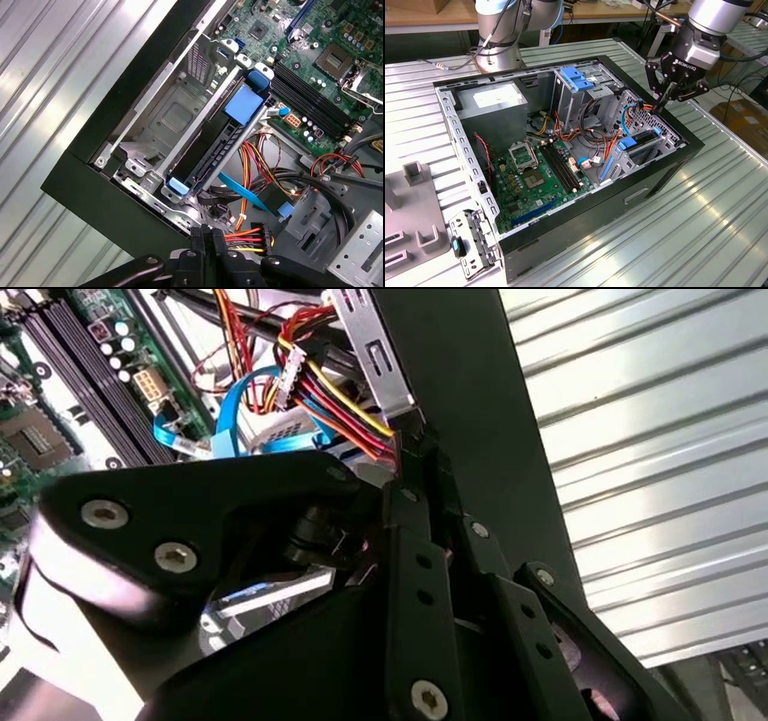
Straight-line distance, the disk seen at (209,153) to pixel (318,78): 9.3 in.
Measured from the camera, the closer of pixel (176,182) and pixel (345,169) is pixel (176,182).
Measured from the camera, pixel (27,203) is 13.6 in away.
